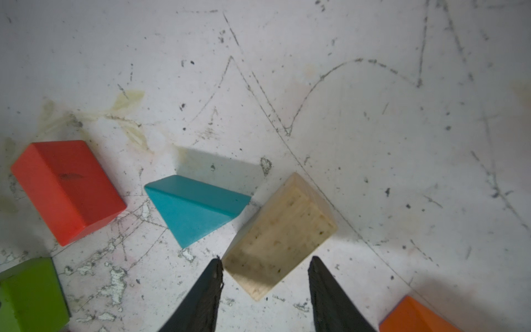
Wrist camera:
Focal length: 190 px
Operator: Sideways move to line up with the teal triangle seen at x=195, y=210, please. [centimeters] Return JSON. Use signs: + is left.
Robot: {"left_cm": 3.7}
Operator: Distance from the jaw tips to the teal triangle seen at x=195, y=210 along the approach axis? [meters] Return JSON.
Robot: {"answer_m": 0.016}
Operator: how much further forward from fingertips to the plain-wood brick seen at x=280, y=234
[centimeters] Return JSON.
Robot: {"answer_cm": 0.6}
